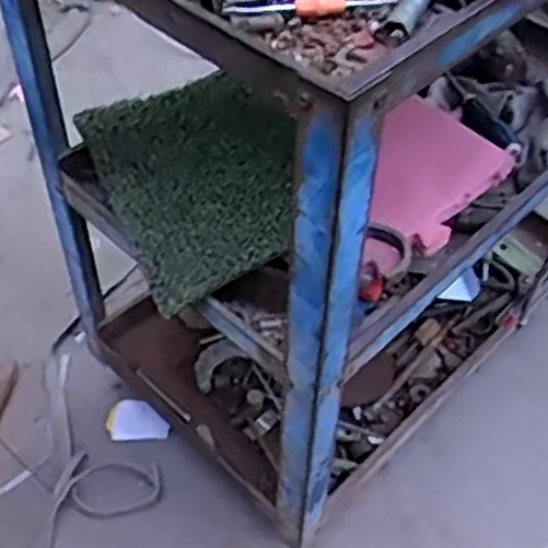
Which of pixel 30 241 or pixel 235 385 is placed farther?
pixel 30 241

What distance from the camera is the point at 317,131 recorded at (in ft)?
1.58

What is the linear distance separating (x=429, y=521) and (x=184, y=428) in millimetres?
332

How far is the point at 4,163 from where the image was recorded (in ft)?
4.73

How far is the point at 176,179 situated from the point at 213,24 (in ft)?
1.08

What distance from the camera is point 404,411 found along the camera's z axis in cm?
103.4

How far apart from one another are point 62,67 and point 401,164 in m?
1.04

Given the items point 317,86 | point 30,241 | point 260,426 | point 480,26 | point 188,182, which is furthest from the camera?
point 30,241

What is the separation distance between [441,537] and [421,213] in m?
0.45

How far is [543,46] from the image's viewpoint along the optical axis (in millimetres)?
999

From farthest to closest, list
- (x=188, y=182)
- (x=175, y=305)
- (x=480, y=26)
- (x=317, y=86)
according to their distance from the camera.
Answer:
(x=188, y=182) → (x=175, y=305) → (x=480, y=26) → (x=317, y=86)

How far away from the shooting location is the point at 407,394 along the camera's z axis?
41.04 inches

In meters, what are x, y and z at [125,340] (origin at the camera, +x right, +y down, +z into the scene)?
(-0.193, 0.086, 1.059)

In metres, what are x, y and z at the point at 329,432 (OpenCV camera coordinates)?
(0.051, 0.143, 0.737)

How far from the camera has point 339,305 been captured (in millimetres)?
610

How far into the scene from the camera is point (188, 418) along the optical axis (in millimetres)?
1018

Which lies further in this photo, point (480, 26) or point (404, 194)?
point (404, 194)

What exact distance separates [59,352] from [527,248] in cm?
70.6

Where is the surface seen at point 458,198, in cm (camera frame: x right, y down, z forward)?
(18.7, -7.6, 80.8)

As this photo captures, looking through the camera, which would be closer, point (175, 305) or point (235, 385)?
point (175, 305)

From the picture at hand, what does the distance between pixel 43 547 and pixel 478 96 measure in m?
0.73

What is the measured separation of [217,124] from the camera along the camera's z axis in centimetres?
86.8

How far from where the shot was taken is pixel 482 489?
3.476 feet
